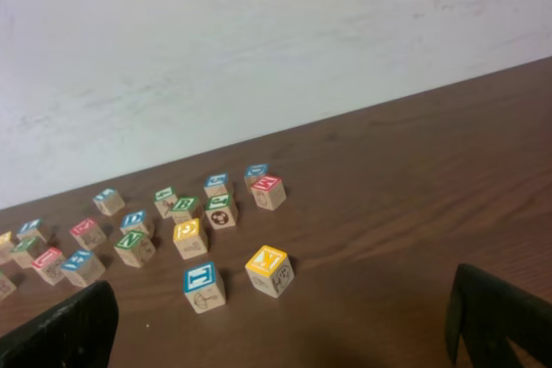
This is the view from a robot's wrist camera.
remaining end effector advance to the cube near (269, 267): 16.5 cm
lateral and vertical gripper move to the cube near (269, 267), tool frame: left 0.5 cm / down 11.9 cm
